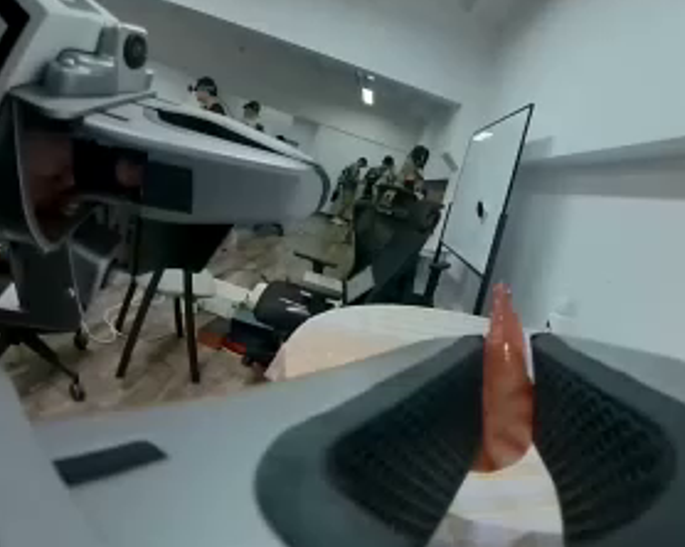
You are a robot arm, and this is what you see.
How far from pixel (501, 107) is pixel (617, 309)? (in metres) Number only. 1.95
How far from pixel (257, 314) is pixel (250, 274)? (in metres) Number only. 1.92
How far from pixel (474, 299) is pixel (383, 252)? (in metres) Number only. 0.97
Quick one: depth of pixel (474, 299)? (in metres) Number only. 2.64
Who's closer to the camera, pixel (250, 274) or pixel (617, 309)? pixel (617, 309)
For this image, determine the depth of pixel (501, 107). (in metres) Number only. 2.43
